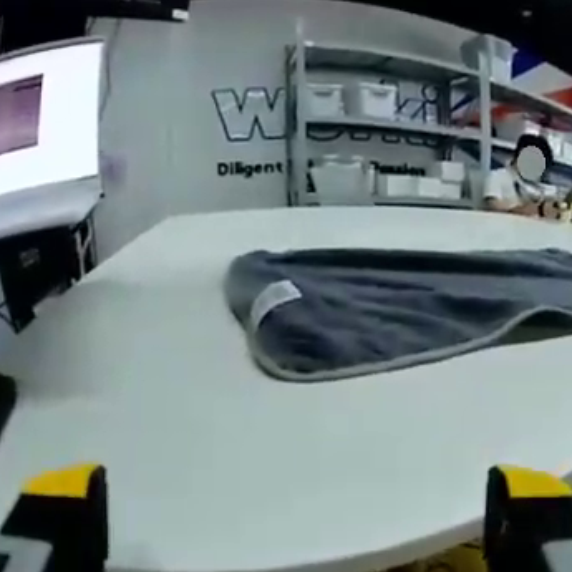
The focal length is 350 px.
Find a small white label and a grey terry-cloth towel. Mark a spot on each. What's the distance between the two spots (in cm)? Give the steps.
Small white label: at (277, 294), depth ~ 28.2 cm
Grey terry-cloth towel: at (340, 312), depth ~ 30.1 cm
Difference in the image plane ~ 5.5 cm
Depth difference = 30.1 - 28.2 = 1.9 cm
Straight-line distance = sqrt(difference in the image plane**2 + depth difference**2) = sqrt(5.5**2 + 1.9**2) = 5.8 cm
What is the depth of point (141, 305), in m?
0.365
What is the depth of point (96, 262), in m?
2.515
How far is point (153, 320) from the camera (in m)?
0.326
